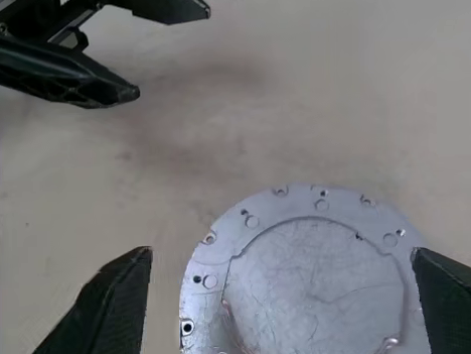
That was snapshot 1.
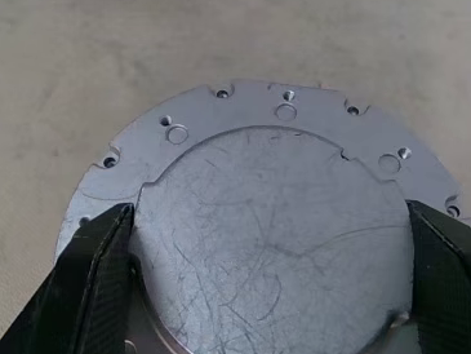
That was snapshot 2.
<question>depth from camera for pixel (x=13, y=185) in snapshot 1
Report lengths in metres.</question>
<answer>It's 0.235 m away.</answer>
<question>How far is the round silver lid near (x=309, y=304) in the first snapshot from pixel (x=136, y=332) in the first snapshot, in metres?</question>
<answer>Roughly 0.071 m.</answer>
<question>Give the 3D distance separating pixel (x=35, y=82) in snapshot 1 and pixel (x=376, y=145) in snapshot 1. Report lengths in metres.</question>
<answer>About 0.167 m, straight-line.</answer>
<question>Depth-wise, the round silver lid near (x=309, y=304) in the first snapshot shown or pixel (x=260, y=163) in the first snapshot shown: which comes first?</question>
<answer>I'd say the round silver lid near (x=309, y=304) in the first snapshot shown.</answer>
